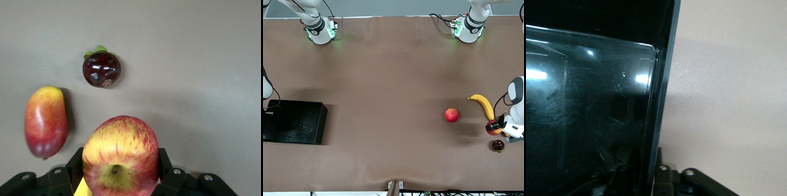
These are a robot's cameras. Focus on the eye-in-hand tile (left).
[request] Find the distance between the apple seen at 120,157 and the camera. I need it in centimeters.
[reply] 11.9 cm
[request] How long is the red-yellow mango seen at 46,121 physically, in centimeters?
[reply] 11.2 cm
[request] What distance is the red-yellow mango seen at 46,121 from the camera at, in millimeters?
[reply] 242 mm
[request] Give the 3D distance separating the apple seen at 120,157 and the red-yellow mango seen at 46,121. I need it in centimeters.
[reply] 17.5 cm
